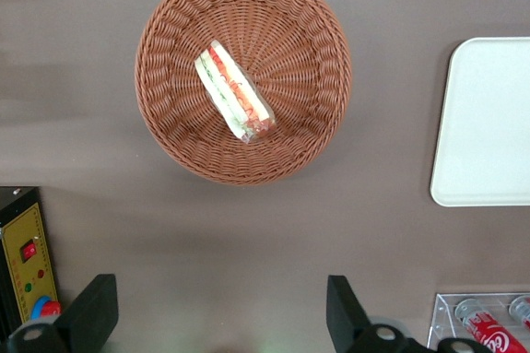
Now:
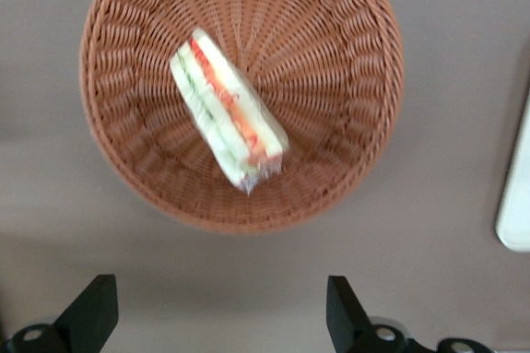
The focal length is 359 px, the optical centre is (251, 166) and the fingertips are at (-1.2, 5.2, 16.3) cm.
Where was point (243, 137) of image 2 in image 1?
[244, 109]
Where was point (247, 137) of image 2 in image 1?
[247, 109]
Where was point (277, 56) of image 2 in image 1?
[268, 60]
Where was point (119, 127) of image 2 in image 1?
[158, 107]
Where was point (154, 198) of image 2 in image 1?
[180, 157]
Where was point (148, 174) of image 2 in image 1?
[177, 141]
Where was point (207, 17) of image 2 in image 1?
[221, 33]
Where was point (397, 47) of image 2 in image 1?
[347, 54]
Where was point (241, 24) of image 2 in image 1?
[244, 38]
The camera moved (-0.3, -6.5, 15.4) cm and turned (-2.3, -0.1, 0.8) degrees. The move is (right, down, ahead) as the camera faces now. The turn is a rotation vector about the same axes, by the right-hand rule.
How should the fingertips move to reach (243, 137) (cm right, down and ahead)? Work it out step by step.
Match in image 1: (244, 109)
Lens distortion: small
With the camera's turn undone = (244, 109) rotated by (2.3, 0.1, -0.8) degrees = (244, 94)
Parallax in y = 94 - 137 = -43 px
Pixels from centre = 94 - 166 = -72 px
Depth = (focal length × move down - pixels from centre × move ahead) / parallax = (359 × (-6.5) - (-72) × 15.4) / (-43) = (-2333.5 - (-1108.8)) / (-43) = -1224.7 / (-43) = 28.5 cm
Right of the camera = (x - centre x) × depth / focal length = (243 - 251) × 28.5 / 359 = -0.6 cm
Down from the camera = (y - centre y) × depth / focal length = (137 - 166) × 28.5 / 359 = -2.3 cm
From the fingertips = (right, down, depth) - fingertips = (-0.6, -2.3, 28.5) - (-1.2, 5.2, 16.3) = (0.6, -7.5, 12.2) cm
If I closed now, would that point be between the fingertips? no
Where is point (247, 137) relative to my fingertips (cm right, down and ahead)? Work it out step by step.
Match in image 1: (247, 109)
Lens distortion: small
With the camera's turn undone = (247, 109) rotated by (2.3, 0.1, -0.8) degrees = (247, 94)
Parallax in y = 94 - 137 = -43 px
Pixels from centre = 94 - 166 = -72 px
Depth = (focal length × move down - pixels from centre × move ahead) / parallax = (359 × (-6.5) - (-72) × 15.4) / (-43) = (-2333.5 - (-1108.8)) / (-43) = -1224.7 / (-43) = 28.5 cm
Right of the camera = (x - centre x) × depth / focal length = (247 - 251) × 28.5 / 359 = -0.3 cm
Down from the camera = (y - centre y) × depth / focal length = (137 - 166) × 28.5 / 359 = -2.3 cm
From the fingertips = (right, down, depth) - fingertips = (-0.3, -2.3, 28.5) - (-1.2, 5.2, 16.3) = (0.9, -7.5, 12.2) cm
If I closed now, would that point be between the fingertips? no
